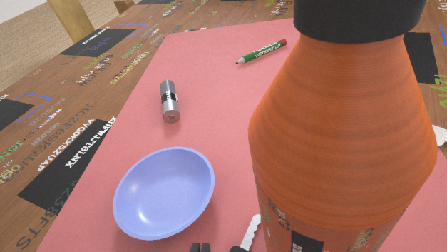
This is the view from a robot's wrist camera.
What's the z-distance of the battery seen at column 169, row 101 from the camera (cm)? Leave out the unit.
30.7

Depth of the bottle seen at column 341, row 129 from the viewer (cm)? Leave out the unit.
6.7

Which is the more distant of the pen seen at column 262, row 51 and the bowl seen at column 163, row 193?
pen

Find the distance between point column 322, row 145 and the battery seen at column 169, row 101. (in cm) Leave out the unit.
25.8

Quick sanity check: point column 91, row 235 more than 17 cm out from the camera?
yes

